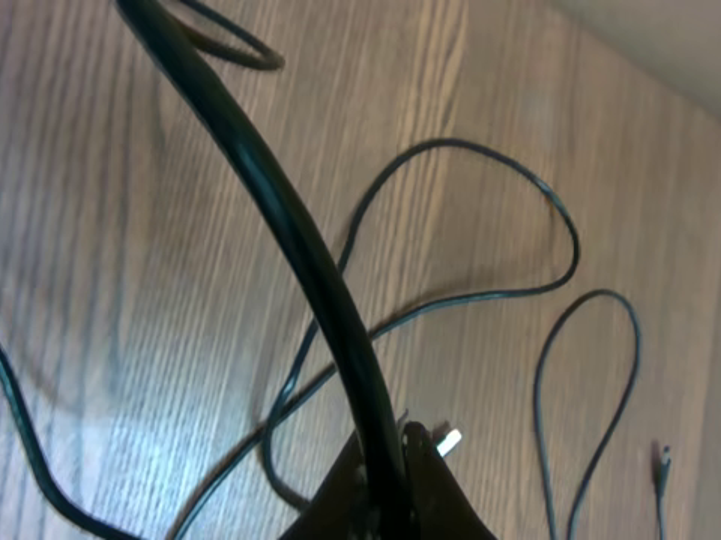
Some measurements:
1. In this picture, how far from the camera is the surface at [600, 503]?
about 39.7 cm
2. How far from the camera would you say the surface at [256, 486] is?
about 26.3 cm
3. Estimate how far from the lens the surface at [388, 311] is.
about 30.0 cm
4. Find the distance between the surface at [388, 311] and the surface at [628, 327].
about 25.0 cm
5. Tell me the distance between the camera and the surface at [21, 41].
about 21.6 cm
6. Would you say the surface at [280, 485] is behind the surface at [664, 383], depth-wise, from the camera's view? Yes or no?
no
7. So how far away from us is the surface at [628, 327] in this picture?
about 41.4 cm
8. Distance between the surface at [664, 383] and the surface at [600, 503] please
about 13.3 cm
